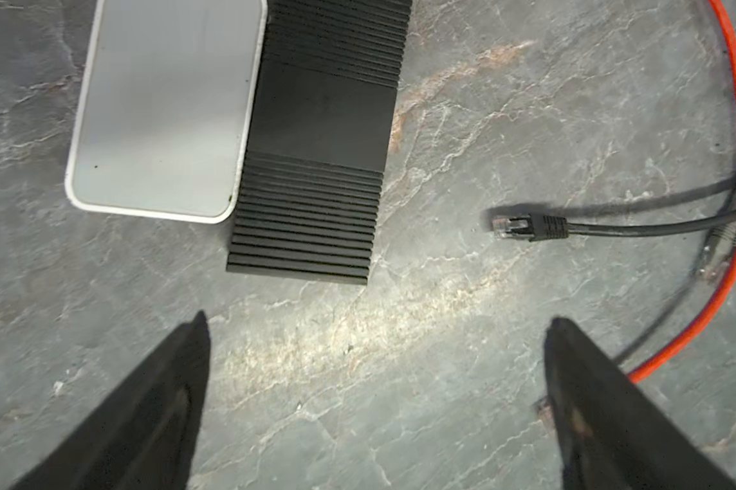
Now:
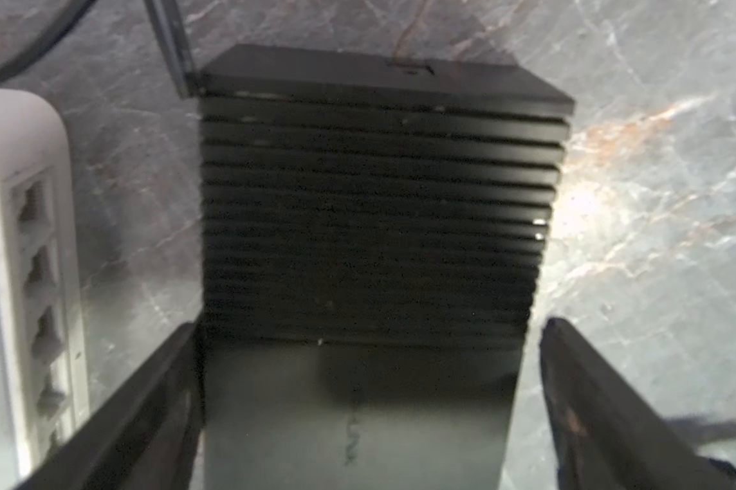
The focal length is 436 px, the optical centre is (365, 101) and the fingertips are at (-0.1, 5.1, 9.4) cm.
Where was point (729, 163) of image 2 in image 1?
[545, 71]
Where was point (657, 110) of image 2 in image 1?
[516, 44]
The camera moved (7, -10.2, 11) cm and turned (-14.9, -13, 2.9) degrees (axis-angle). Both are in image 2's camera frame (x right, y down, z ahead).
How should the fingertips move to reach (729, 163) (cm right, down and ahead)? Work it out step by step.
Same point in image 1: (545, 71)
Lens distortion: small
With the camera's turn undone = (545, 71) rotated by (14.9, 13, -2.9) degrees = (687, -75)
Parallax in y = -75 - 163 = -238 px
Pixels from centre = -75 - 101 = -176 px
Depth = (focal length * move down - pixels from centre * move ahead) / parallax = (436 * (-10.2) - (-176) * 11) / (-238) = (-4447.2 - (-1936)) / (-238) = -2511.2 / (-238) = 10.6 cm
Right of the camera = (x - centre x) * depth / focal length = (729 - 365) * 10.6 / 436 = 8.8 cm
Down from the camera = (y - centre y) * depth / focal length = (163 - 101) * 10.6 / 436 = 1.5 cm
Offset = (right, down, depth) - fingertips = (8.8, 1.5, 10.6) - (-0.1, 5.1, 9.4) = (8.9, -3.6, 1.2) cm
Between the fingers? no
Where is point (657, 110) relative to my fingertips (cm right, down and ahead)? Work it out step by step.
Same point in image 1: (516, 44)
Lens distortion: small
With the camera's turn undone = (516, 44) rotated by (14.9, 13, -2.9) degrees = (650, -106)
Parallax in y = -106 - 110 = -216 px
Pixels from centre = -106 - 101 = -207 px
Depth = (focal length * move down - pixels from centre * move ahead) / parallax = (436 * (-10.2) - (-207) * 11) / (-216) = (-4447.2 - (-2277)) / (-216) = -2170.2 / (-216) = 10.0 cm
Right of the camera = (x - centre x) * depth / focal length = (657 - 365) * 10.0 / 436 = 6.7 cm
Down from the camera = (y - centre y) * depth / focal length = (110 - 101) * 10.0 / 436 = 0.2 cm
Offset = (right, down, depth) - fingertips = (6.7, 0.2, 10.0) - (-0.1, 5.1, 9.4) = (6.8, -4.9, 0.6) cm
Between the fingers? no
